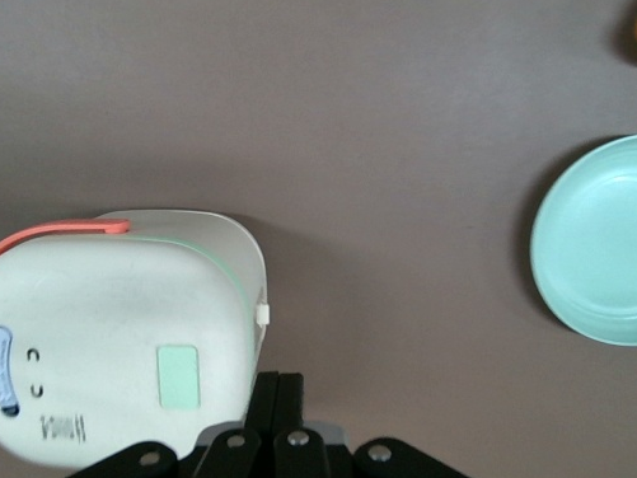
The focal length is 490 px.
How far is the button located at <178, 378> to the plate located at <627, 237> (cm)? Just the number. 41.3
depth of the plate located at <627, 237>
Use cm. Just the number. 45.6
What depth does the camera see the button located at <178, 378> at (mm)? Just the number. 310
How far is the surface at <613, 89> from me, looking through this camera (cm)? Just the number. 43.5
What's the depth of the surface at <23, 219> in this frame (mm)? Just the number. 475
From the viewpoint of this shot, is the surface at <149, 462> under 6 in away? Yes.
